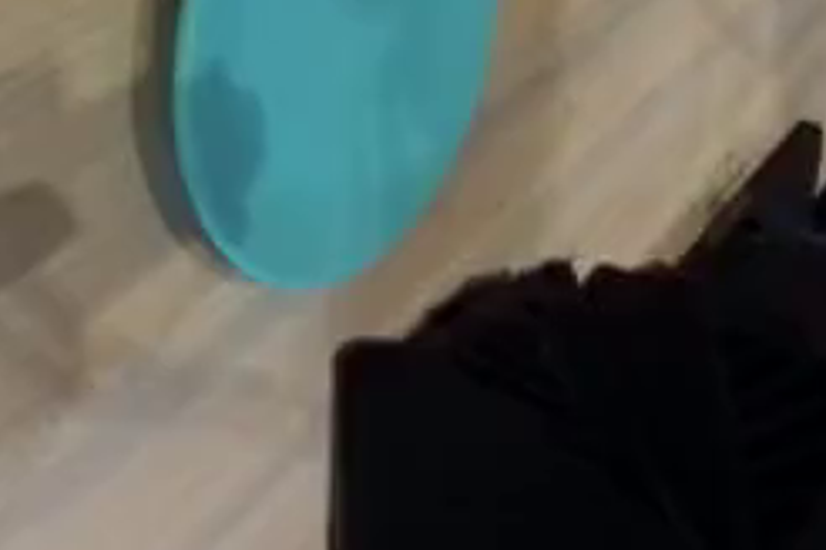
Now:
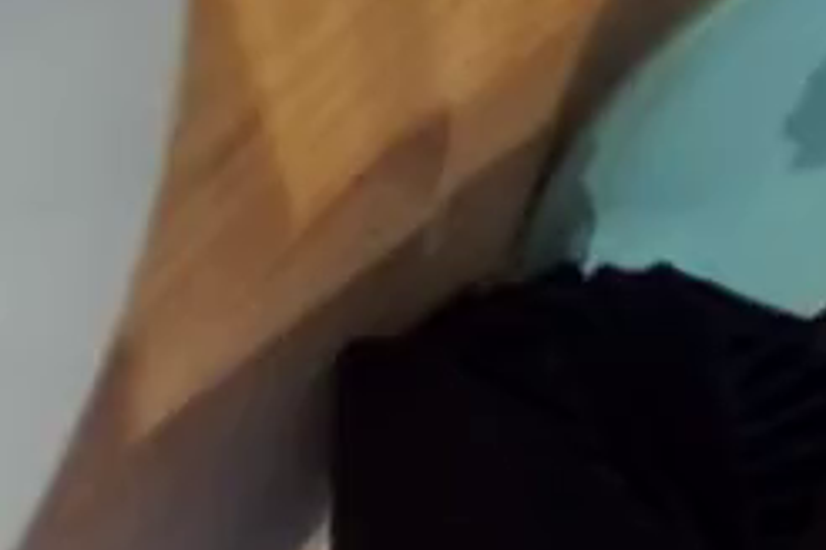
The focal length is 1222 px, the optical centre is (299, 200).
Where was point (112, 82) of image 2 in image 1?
out of view
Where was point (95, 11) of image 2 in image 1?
out of view
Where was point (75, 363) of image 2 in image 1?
out of view
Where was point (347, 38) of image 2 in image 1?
out of view
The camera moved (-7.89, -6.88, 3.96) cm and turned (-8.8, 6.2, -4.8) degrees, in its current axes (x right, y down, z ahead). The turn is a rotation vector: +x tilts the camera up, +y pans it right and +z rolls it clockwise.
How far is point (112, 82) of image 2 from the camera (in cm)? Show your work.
In image 1: out of view, so can't triangulate
Depth by eye ≈ 7.7 cm
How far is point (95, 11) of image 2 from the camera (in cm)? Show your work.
In image 1: out of view, so can't triangulate
Depth by eye ≈ 7.4 cm
